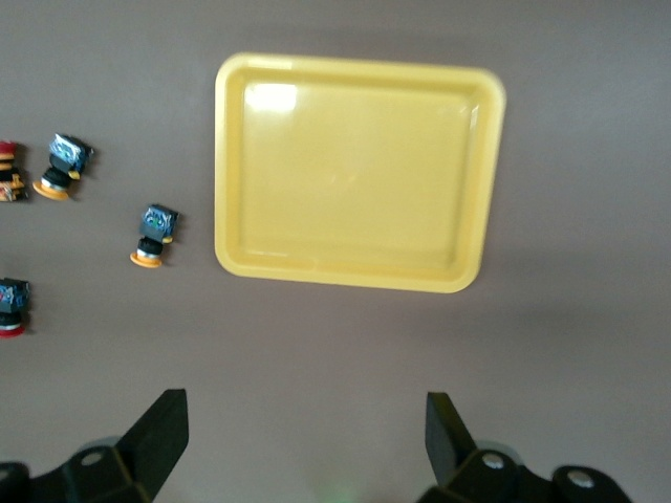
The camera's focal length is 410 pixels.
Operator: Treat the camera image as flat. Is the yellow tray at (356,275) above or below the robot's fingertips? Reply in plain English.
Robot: In the camera image, the yellow tray at (356,275) is above the robot's fingertips.
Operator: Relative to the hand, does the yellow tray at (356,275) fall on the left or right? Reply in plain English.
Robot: The answer is right.
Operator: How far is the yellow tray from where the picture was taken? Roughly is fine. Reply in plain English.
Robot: Close to 51 cm.
